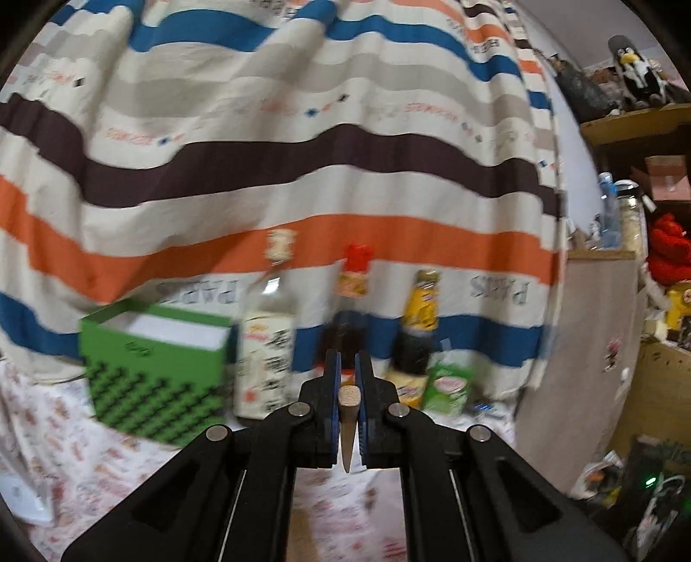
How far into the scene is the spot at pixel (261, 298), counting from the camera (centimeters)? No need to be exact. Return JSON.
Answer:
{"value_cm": 29}
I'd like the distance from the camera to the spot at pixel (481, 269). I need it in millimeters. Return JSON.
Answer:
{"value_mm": 409}
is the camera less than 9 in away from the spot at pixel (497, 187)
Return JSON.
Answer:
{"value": false}
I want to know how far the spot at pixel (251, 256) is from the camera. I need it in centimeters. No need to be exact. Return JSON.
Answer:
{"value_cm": 36}
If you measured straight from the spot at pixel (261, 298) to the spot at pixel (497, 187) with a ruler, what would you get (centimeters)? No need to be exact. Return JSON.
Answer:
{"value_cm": 41}
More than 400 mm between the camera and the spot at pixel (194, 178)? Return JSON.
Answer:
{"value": false}
